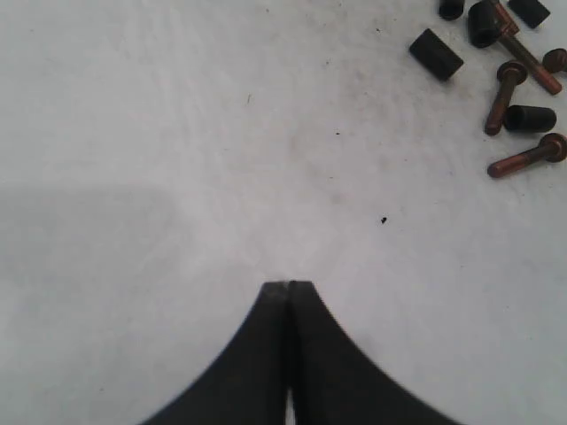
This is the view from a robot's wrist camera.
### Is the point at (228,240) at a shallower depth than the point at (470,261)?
Yes

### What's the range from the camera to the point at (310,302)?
Its depth is about 10.2 cm.

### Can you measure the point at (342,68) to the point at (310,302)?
They're about 19.2 cm apart.

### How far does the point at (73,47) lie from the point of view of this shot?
The camera is 19.6 cm from the point at (73,47).

